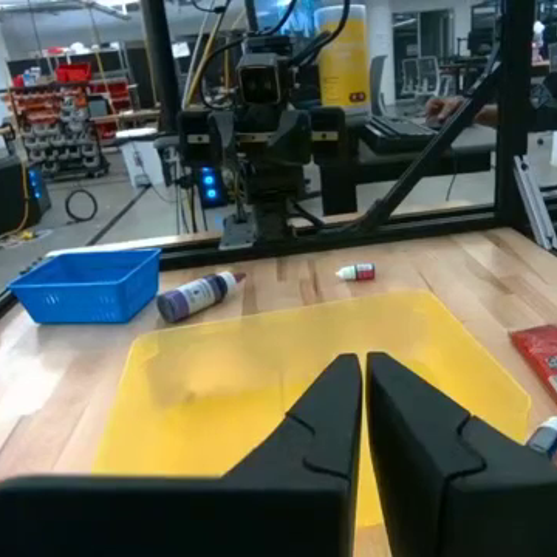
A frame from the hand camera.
* **the yellow tray at (218,373) distance along gripper axis:** 12 in.
* **Cam view up-or-down from the tool axis for the yellow tray at (218,373):** Down.
* **the yellow tray at (218,373) left-right relation to gripper:** Left.
